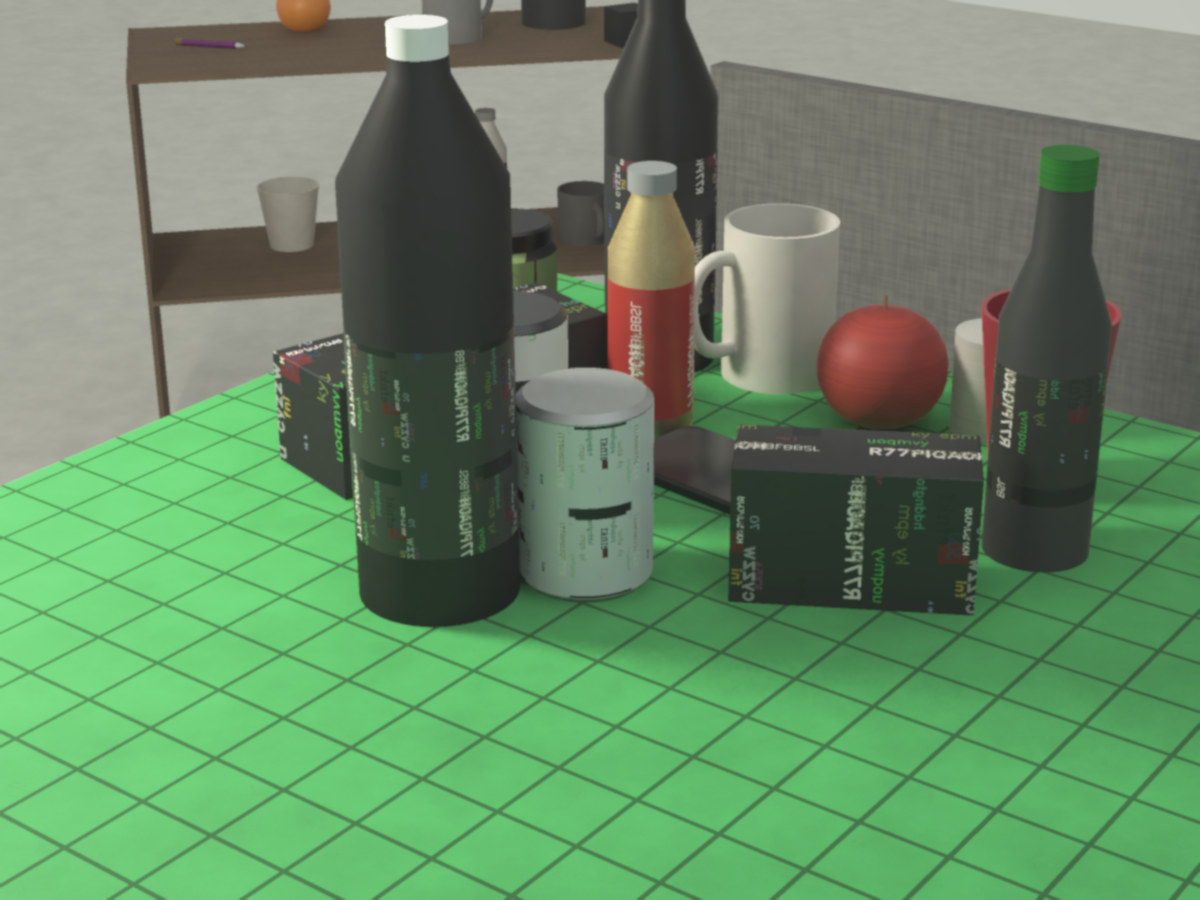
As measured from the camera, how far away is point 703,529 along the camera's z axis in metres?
1.20

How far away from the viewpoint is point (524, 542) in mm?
1125

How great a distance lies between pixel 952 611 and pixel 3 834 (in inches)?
19.49

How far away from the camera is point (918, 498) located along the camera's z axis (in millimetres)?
1082

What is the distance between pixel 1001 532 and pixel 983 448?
0.16 metres

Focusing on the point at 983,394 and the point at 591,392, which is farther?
the point at 983,394

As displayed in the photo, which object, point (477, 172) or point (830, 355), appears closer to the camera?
point (477, 172)

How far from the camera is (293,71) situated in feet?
9.02

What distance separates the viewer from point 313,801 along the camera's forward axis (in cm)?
94.9

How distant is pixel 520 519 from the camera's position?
3.690 ft

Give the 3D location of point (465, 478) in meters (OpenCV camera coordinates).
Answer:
(-0.069, 0.015, 1.067)

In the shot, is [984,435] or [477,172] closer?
[477,172]

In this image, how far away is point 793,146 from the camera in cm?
176.9

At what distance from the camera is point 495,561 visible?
1.10m

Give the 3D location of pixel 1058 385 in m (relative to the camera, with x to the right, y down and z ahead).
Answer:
(0.244, -0.034, 1.106)

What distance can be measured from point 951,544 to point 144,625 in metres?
0.43

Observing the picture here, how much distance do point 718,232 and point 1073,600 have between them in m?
0.79
